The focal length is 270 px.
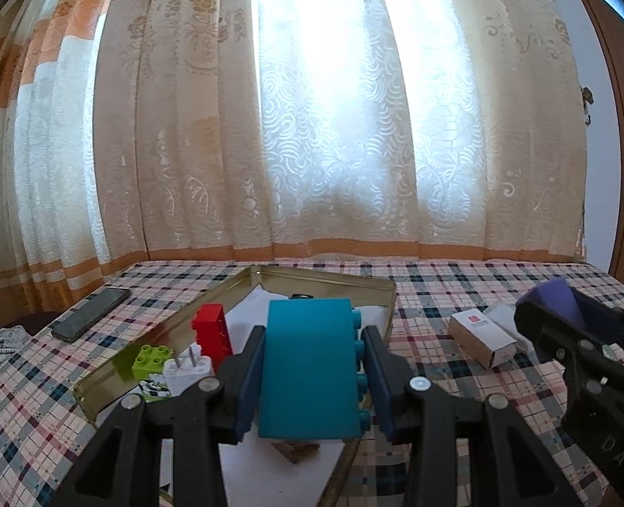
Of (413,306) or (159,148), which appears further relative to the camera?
(159,148)

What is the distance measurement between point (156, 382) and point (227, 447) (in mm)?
76

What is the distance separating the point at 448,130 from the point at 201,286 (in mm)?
506

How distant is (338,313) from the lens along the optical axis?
11.4 cm

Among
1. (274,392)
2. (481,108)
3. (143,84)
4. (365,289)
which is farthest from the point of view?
(143,84)

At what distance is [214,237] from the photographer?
52.9 centimetres

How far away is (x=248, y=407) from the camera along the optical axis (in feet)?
0.249

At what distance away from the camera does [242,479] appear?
0.122m

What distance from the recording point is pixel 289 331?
0.359 feet

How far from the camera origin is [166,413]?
64mm

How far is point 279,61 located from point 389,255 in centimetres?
41.1

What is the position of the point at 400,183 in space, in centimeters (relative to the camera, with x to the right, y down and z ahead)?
(15.2, -12.3, 44.0)

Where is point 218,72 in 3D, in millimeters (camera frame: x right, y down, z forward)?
(-169, -330, 388)

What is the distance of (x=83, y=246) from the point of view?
1.709ft

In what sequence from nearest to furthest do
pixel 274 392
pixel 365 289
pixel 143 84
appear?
1. pixel 274 392
2. pixel 365 289
3. pixel 143 84

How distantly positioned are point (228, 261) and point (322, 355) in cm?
46.6

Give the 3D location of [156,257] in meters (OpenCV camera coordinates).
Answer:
(-0.361, 0.006, 0.554)

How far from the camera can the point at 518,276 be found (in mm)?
397

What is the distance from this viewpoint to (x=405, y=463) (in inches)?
5.24

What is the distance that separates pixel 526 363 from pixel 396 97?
42.3cm

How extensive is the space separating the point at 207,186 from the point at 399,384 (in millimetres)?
508

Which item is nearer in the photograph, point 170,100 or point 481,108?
point 481,108

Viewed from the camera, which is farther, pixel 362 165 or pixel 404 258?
pixel 404 258
